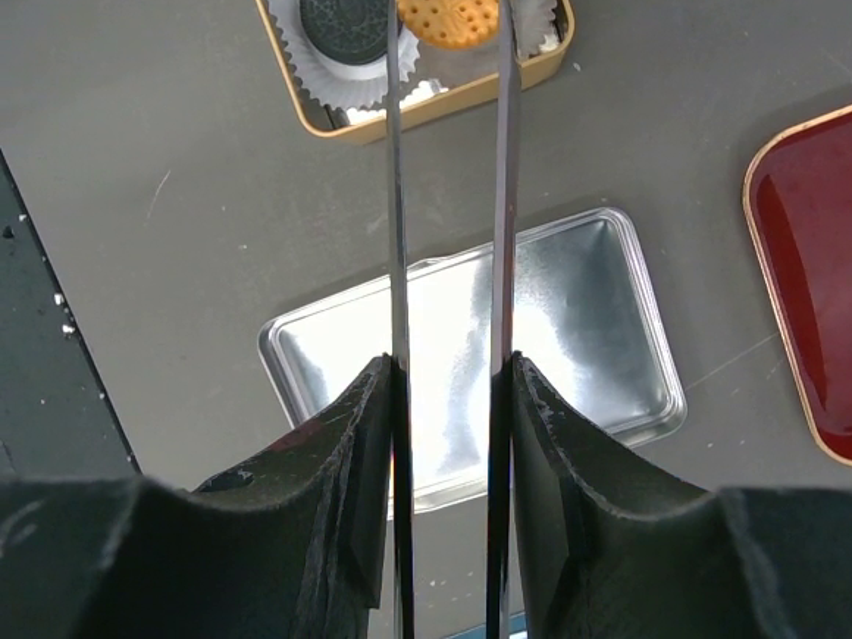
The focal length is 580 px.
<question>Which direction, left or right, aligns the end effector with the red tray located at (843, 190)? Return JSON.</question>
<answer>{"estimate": "right"}</answer>
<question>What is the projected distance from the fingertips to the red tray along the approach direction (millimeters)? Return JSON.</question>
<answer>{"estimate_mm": 128}</answer>
